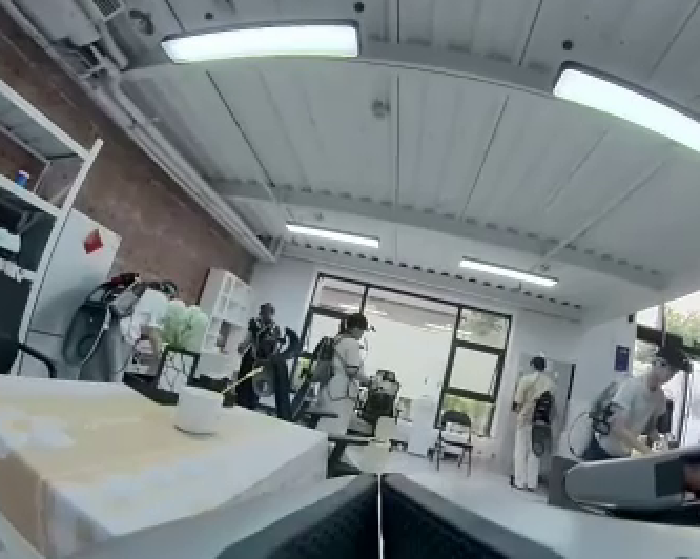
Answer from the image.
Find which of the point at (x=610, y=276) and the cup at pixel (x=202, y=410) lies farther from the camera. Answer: the point at (x=610, y=276)
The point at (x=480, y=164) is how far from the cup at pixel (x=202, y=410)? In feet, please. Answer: 8.9 feet
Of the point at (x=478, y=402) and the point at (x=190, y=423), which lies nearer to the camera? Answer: the point at (x=190, y=423)
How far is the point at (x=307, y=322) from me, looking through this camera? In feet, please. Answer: 16.1 feet
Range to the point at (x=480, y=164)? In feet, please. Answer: 8.3 feet
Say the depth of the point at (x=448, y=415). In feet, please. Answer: 13.8 feet
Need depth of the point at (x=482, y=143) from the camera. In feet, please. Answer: 7.6 feet
